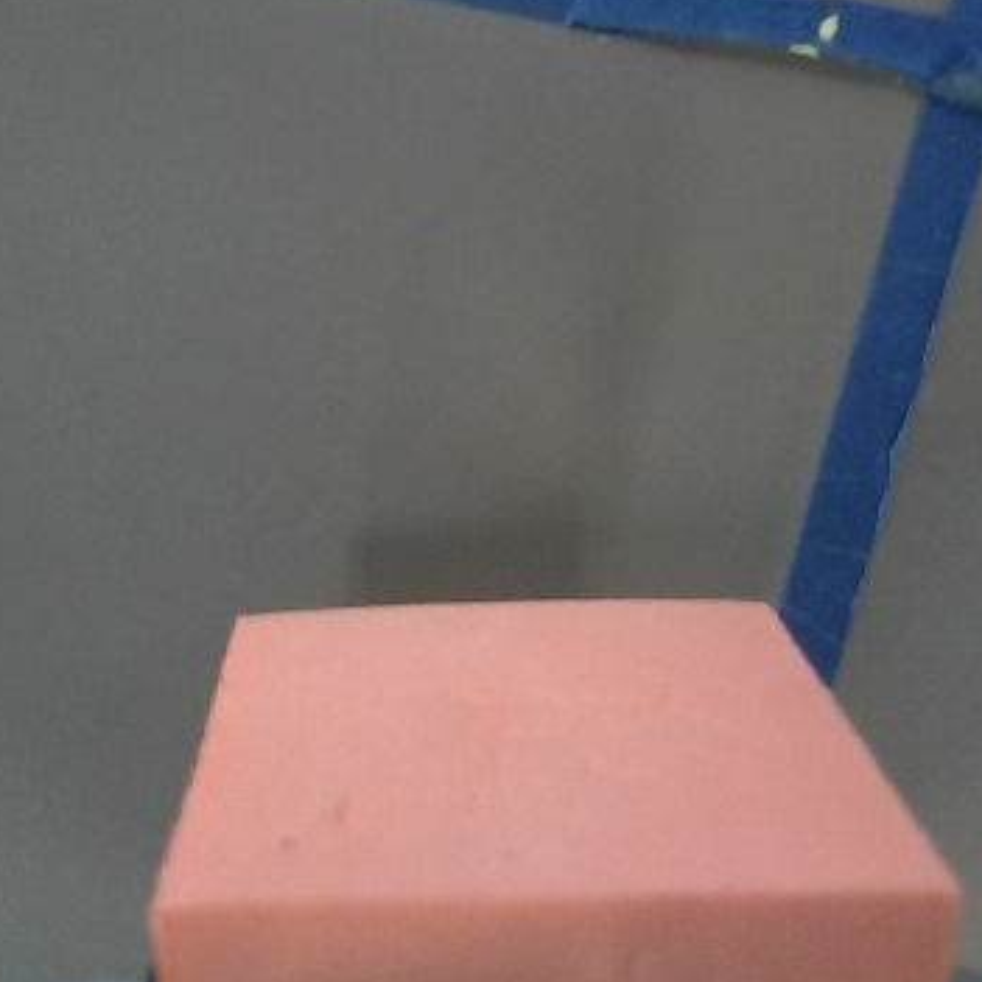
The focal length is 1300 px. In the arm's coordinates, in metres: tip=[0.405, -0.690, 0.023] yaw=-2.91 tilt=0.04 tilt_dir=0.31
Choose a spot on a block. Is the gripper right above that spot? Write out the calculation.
Block: at (546, 849)
Where the gripper would land: (504, 827)
Error right in the image ≈ 0.002 m
Error up in the image ≈ 0.029 m
Image right, in the arm's axes = (cos(yaw), sin(yaw)) = (cos(-2.91), sin(-2.91)) = (-0.973, -0.230)
Image up, in the arm's axes = (-sin(yaw), cos(yaw)) = (0.230, -0.973)
Move = error right × image right + error up × image up = 0.002 × (-0.973, -0.230) + 0.029 × (0.230, -0.973) = (0.005, -0.029) m
New position = tip + move = (0.405, -0.690) + (0.005, -0.029) = (0.410, -0.719) m
Length of the move = √(0.005² + (-0.029)²) = 0.029 m
Lined up (within 0.02 m)? 0.029 ≥ 0.02, so no
